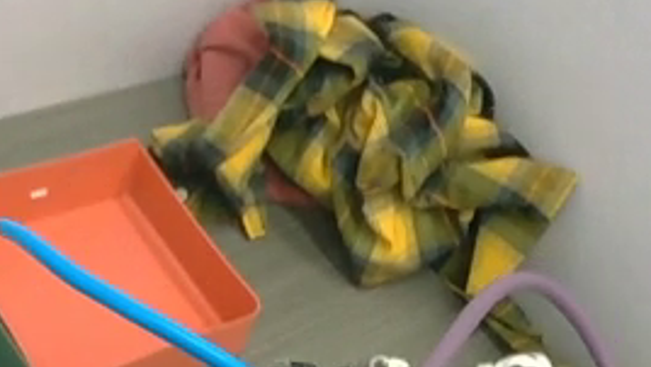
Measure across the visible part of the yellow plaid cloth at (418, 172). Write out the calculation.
Physical span ≈ 28.9 cm
Endpoints: (239, 87), (540, 230)
Span in pixels = sqrt((540 - 239)^2 + (230 - 87)^2) = 333 px
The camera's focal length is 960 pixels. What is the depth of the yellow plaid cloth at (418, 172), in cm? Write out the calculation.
Distance from the camera = focal length * physical span / span in pixels = 960 * 28.9 / 333 = 83.3 cm
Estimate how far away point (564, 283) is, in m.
0.880
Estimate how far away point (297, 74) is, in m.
0.803
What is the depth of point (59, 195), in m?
0.790
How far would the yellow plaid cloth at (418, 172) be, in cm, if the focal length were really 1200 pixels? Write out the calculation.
Distance from the camera = focal length * physical span / span in pixels = 1200 * 28.9 / 333 = 104.1 cm
